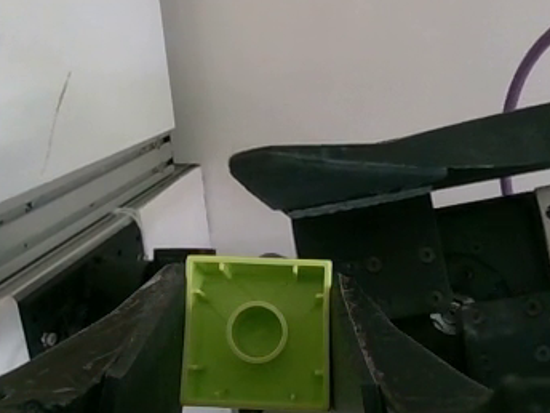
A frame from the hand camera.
ok so the spot at pixel (27,144) and the spot at pixel (378,407), which one is further away from the camera in this shot
A. the spot at pixel (27,144)
B. the spot at pixel (378,407)
A. the spot at pixel (27,144)
Between the spot at pixel (304,63) and the spot at pixel (363,365), what's the distance?
A. 18.7 inches
B. 8.7 inches
C. 12.7 inches
D. 27.4 inches
D. 27.4 inches
Depth check: which is nearer the camera, the spot at pixel (304,63) or the spot at pixel (159,344)?
A. the spot at pixel (159,344)
B. the spot at pixel (304,63)
A. the spot at pixel (159,344)
How far from the camera would you say the spot at pixel (363,365) is?
A. 1.7 inches
B. 3.4 inches
C. 0.9 inches
D. 6.8 inches
B. 3.4 inches
what depth is the spot at pixel (186,111) at
A. 56.8 inches
B. 100.3 inches
C. 32.1 inches
C. 32.1 inches
In this picture, how far from the camera is the spot at pixel (459,292)?
A. 5.7 inches
B. 8.6 inches
B. 8.6 inches
